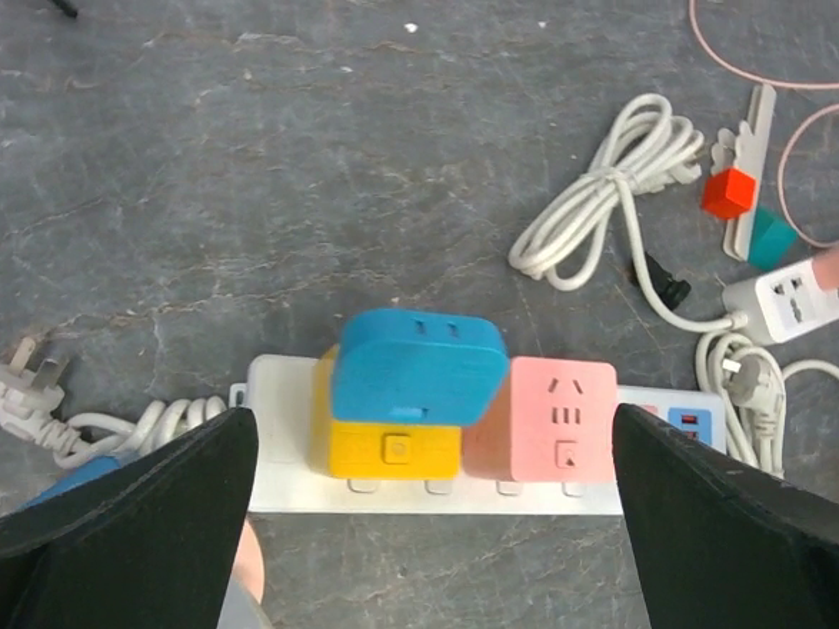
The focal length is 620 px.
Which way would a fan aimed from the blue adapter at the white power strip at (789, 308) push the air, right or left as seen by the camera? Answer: right
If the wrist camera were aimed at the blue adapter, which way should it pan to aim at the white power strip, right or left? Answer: right
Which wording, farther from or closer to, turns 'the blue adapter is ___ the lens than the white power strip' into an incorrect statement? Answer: farther from
